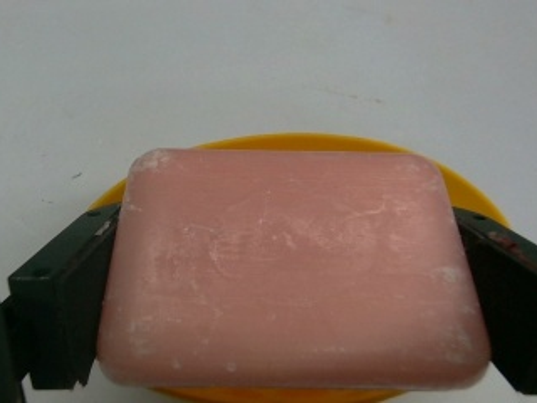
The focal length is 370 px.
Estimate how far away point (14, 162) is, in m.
0.170
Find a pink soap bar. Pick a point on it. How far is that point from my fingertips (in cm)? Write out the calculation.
Where the fingertips would meet: at (274, 225), depth ≈ 11.4 cm
Pink soap bar: at (291, 281), depth ≈ 7.1 cm
Ahead = object depth - fingertip depth = 7.1 - 11.4 = -4.3 cm
Right of the fingertips ≈ 0.0 cm
Down from the fingertips ≈ 0.8 cm
Distance = sqrt(ahead^2 + right^2 + down^2) = sqrt((-4.3)^2 + 0.0^2 + 0.8^2) = 4.4 cm
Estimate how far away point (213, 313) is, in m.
0.069
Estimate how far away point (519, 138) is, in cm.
19.4
